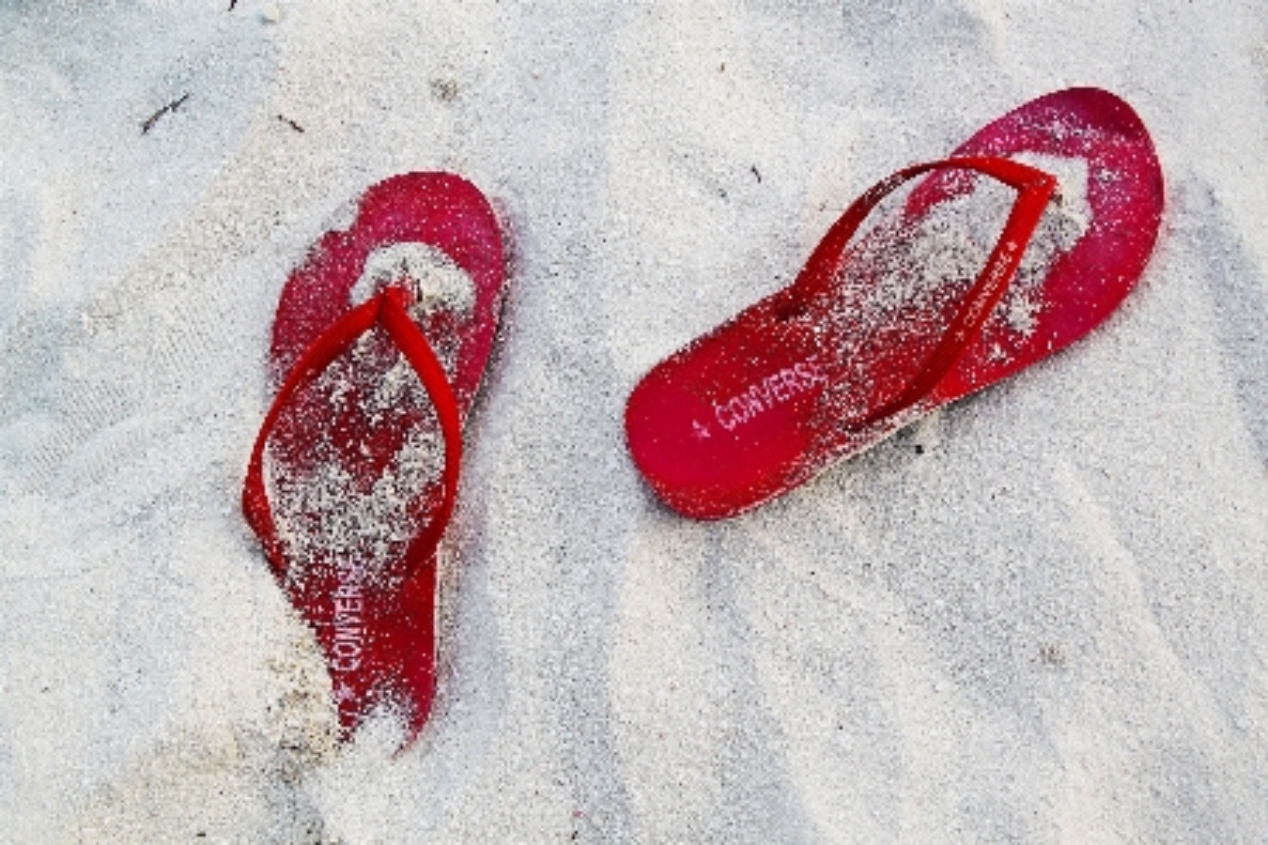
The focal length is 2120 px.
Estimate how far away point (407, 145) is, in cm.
95.2
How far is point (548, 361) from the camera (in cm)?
90.8
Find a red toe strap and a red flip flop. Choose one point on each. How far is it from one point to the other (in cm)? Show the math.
Red toe strap: pixel (314, 367), depth ≈ 85.1 cm
Red flip flop: pixel (378, 432), depth ≈ 90.9 cm
Difference across the image ≈ 3.2 cm
Depth difference = 90.9 − 85.1 = 5.8 cm
Distance = √(difference across the image² + depth difference²) = √(3.2² + 5.8²) = 6.6 cm
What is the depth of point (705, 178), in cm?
93.1
